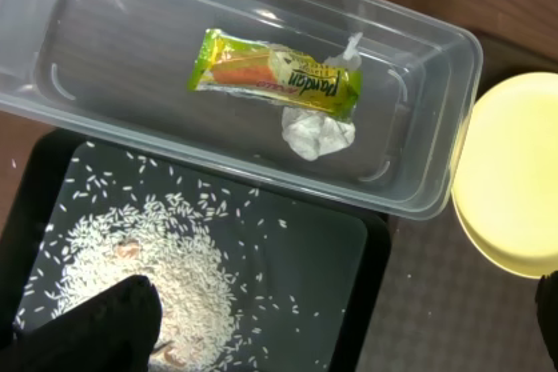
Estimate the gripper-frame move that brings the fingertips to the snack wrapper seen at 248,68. Left by 7.4 cm, down by 2.4 cm, forward by 25.8 cm.
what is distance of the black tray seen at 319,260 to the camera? 37.3 cm.
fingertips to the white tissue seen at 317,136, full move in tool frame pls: Left by 2.2 cm, down by 7.4 cm, forward by 24.0 cm.
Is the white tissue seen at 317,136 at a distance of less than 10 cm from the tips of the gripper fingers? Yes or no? No.
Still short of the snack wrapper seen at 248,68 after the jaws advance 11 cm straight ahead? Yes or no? Yes.
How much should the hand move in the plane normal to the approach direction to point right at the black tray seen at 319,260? Left by 2.1 cm, down by 18.2 cm.
